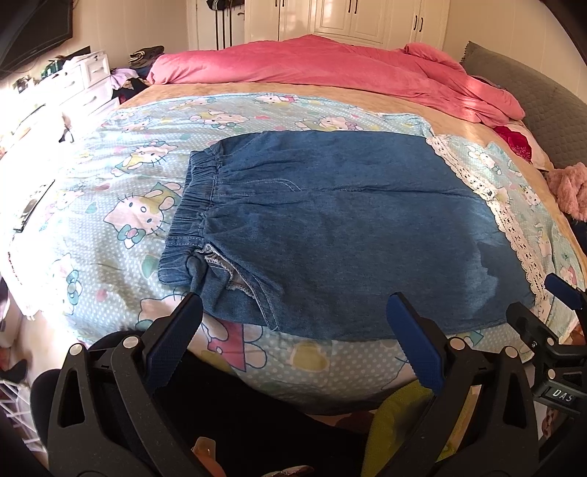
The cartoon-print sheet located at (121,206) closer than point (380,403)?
no
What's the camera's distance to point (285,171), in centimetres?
around 28.0 cm
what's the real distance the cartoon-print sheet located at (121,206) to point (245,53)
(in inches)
around 28.6 in
